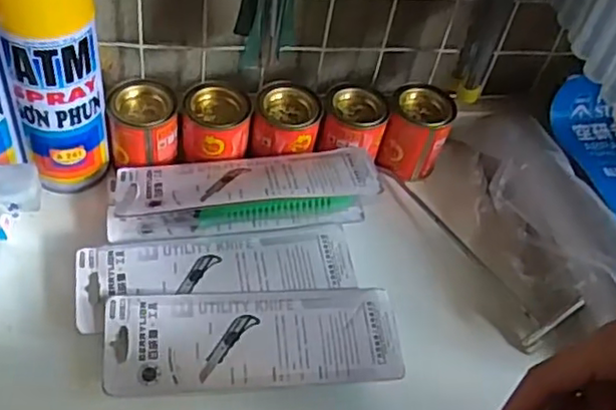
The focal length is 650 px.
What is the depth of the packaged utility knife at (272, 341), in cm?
43.9
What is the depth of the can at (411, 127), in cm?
56.4
